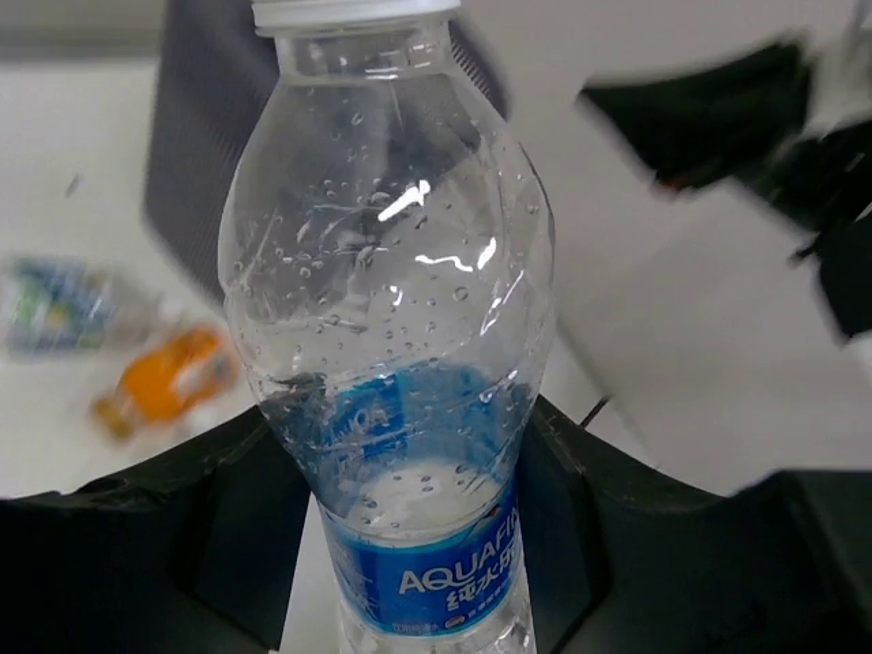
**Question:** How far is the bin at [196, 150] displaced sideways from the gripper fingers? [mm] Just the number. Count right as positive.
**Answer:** -182

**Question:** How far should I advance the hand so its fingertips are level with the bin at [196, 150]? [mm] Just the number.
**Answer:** 286

